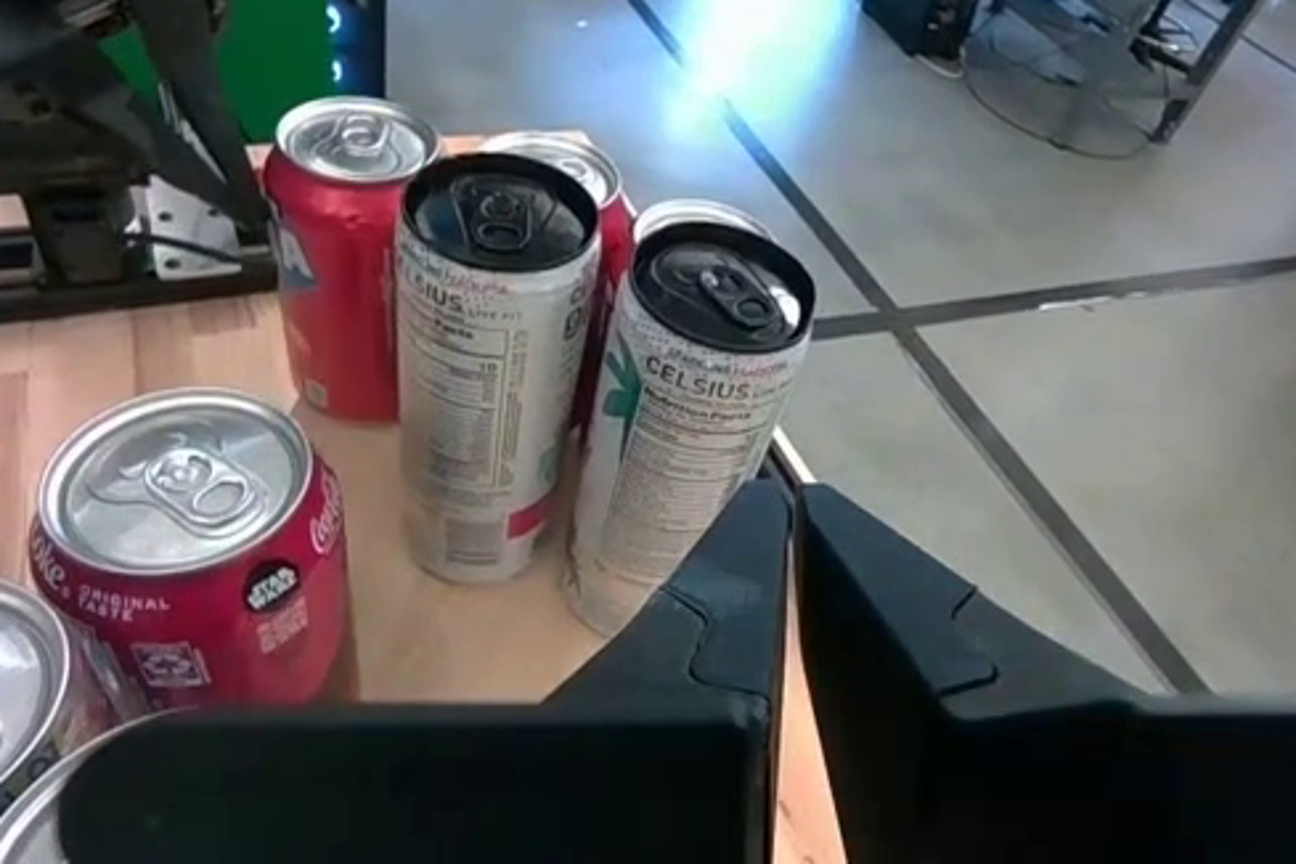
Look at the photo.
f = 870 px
I want to know how far the dark-topped can at (502, 216) is from the camera. In millimeters, please. Digits only.
241
In the real world, how wide is the dark-topped can at (502, 216) in millimeters? Digits only.
52
